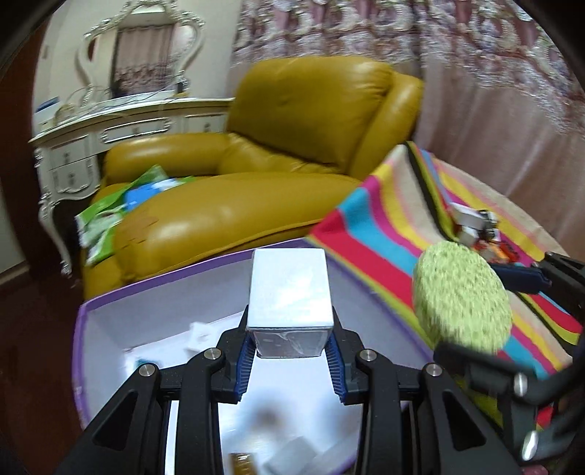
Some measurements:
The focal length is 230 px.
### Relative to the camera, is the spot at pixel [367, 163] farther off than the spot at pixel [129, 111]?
no

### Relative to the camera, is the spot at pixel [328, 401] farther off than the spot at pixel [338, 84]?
no

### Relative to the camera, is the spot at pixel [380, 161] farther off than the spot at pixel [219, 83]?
no

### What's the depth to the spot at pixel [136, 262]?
18.0 cm

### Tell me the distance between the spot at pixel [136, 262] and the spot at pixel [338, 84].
54.6 cm

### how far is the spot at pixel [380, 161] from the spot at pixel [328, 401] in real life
47.6 cm

